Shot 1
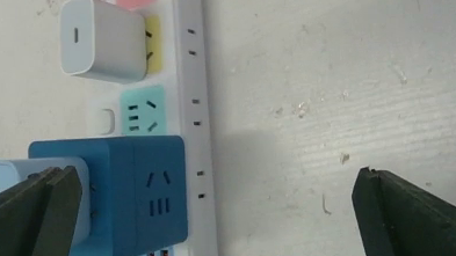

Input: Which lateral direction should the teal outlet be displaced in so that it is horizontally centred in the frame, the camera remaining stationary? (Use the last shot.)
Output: Right
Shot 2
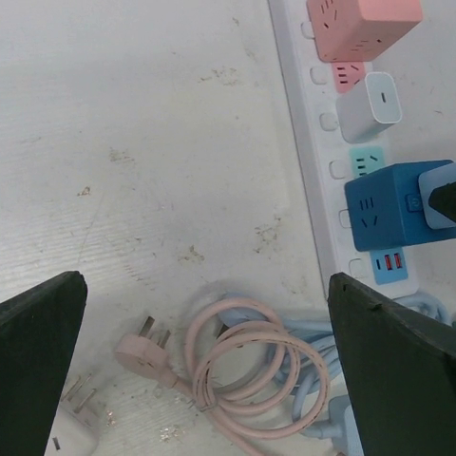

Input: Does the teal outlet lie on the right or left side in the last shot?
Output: Right
